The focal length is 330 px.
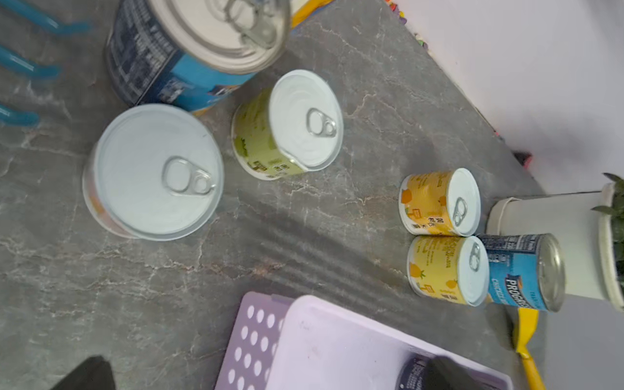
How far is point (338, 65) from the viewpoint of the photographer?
0.381 m

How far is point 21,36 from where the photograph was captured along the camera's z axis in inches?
7.15

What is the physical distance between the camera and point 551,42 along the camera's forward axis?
19.81 inches

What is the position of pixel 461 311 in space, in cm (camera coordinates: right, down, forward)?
(21.2, 15.8, 51.9)

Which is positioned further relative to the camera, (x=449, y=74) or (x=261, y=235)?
(x=449, y=74)

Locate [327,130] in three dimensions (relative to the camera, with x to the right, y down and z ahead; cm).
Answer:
(1.1, -5.0, 27.6)

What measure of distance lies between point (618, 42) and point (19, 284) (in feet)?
2.281

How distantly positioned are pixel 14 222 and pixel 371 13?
1.398 feet

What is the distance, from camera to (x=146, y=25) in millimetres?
146

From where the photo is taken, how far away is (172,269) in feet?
0.783

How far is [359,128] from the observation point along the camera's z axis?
1.305ft

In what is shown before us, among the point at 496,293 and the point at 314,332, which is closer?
the point at 314,332

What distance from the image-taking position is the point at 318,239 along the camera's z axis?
0.341 metres

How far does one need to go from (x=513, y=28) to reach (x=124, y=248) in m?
0.550

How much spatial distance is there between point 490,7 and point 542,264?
1.027 ft

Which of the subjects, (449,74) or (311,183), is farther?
(449,74)

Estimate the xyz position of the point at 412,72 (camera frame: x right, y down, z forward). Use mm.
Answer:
(135, -160, 478)

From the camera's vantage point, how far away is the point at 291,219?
0.320 metres

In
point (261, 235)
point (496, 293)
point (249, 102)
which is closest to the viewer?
point (249, 102)

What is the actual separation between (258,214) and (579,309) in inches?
29.70

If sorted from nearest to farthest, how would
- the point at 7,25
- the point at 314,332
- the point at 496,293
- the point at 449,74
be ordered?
the point at 7,25
the point at 314,332
the point at 496,293
the point at 449,74

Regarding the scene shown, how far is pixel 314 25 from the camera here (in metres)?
0.358

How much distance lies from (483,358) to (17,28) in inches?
26.22
